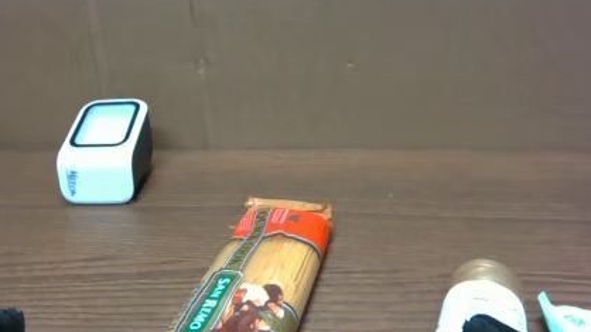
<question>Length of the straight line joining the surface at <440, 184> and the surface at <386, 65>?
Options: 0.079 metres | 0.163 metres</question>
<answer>0.163 metres</answer>
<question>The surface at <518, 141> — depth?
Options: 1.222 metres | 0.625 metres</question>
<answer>0.625 metres</answer>
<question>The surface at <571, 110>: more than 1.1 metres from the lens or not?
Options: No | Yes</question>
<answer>No</answer>
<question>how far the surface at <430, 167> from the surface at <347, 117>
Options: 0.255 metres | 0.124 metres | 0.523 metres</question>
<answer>0.124 metres</answer>
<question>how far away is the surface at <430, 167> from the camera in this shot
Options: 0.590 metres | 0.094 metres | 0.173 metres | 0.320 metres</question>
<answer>0.590 metres</answer>
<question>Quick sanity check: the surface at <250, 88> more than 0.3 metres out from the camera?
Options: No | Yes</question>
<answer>Yes</answer>
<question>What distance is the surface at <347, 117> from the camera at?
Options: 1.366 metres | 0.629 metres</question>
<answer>0.629 metres</answer>
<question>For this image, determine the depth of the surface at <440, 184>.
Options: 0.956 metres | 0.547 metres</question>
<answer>0.547 metres</answer>
